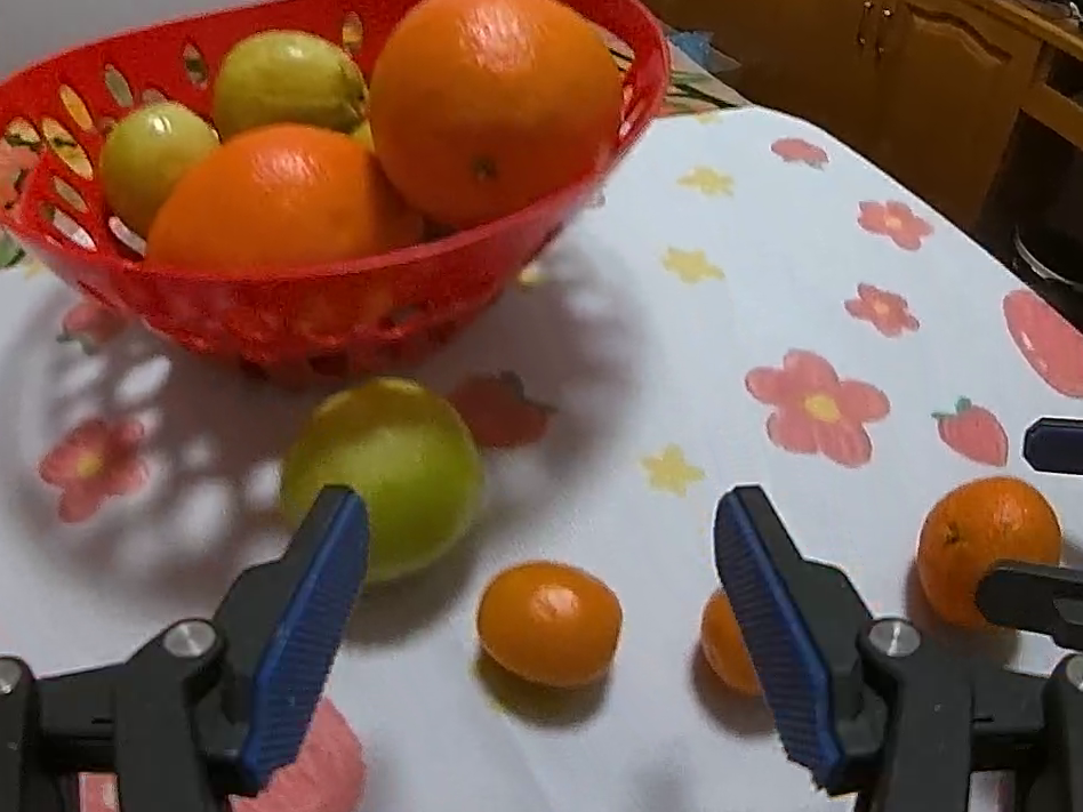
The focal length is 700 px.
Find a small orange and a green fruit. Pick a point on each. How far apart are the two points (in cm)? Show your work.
Small orange: pixel (551, 622), depth ≈ 15.3 cm
Green fruit: pixel (383, 474), depth ≈ 16.0 cm
Gap in the image plane ≈ 5.2 cm
Depth gap = 16.0 − 15.3 = 0.7 cm
Straight-line distance = √(gap in the image plane² + depth gap²) = √(5.2² + 0.7²) = 5.2 cm
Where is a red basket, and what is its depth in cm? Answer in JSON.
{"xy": [280, 303], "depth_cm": 15.3}
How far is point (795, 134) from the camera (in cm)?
41.6
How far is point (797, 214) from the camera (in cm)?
34.5
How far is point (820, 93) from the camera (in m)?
1.557
